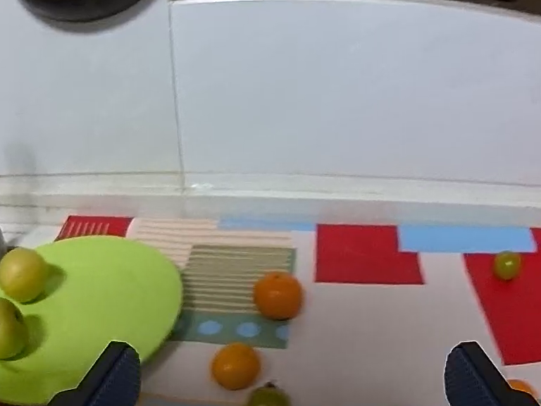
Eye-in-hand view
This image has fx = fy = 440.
<question>What's the z-distance of the lime-green plate seen at (112, 290) from the camera (cm)?</question>
<answer>36.9 cm.</answer>
<question>Let me know whether the rounder fruit seen at (237, 362) exceeds 6 cm in width.</question>
<answer>Nope.</answer>
<question>Range to the rounder fruit seen at (237, 362) (cm)?</question>
<answer>27.9 cm.</answer>
